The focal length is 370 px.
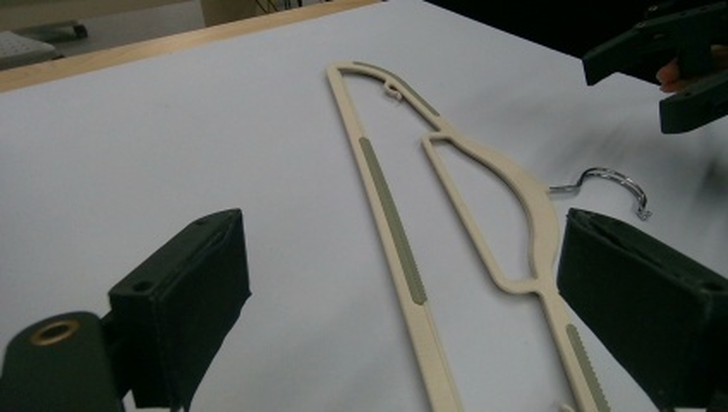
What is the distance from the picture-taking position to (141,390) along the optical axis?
0.216 ft

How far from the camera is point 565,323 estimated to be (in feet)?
0.651

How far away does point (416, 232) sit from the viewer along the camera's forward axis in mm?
238

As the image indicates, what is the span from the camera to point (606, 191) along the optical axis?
0.931ft

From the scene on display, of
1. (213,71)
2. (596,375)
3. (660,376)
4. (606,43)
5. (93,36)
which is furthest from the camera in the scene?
(93,36)

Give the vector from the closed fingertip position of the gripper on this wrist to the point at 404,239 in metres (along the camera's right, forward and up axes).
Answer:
(0.015, 0.119, -0.013)

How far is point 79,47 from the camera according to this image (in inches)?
64.77

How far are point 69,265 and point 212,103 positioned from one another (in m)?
0.177

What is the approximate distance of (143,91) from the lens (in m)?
0.332

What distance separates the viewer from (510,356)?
184 mm

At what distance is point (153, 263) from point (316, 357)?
124 millimetres

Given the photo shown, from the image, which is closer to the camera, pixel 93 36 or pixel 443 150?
pixel 443 150

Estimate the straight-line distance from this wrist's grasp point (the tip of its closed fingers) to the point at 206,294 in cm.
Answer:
5.7

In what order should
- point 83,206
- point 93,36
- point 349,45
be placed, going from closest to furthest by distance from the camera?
1. point 83,206
2. point 349,45
3. point 93,36

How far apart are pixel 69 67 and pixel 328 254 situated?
0.378 metres

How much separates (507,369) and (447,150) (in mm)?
178

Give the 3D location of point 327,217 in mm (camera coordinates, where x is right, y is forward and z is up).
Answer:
(-24, 241, -7)

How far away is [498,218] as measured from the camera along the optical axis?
0.831ft

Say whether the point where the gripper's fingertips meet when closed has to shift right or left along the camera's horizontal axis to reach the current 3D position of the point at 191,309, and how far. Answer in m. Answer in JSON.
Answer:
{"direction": "left", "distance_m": 0.043}

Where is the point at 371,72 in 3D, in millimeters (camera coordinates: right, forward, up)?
(7, 381, 136)

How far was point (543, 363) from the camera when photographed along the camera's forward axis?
0.183m

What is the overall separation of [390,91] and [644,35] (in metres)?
0.199

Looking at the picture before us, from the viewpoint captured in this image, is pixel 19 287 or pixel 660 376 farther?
pixel 19 287

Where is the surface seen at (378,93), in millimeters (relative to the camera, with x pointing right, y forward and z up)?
(14, 363, 110)

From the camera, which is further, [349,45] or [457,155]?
[349,45]

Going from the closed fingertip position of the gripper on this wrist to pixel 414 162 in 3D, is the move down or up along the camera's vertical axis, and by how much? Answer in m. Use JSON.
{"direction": "up", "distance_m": 0.042}

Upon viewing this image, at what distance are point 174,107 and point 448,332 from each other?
0.285 meters
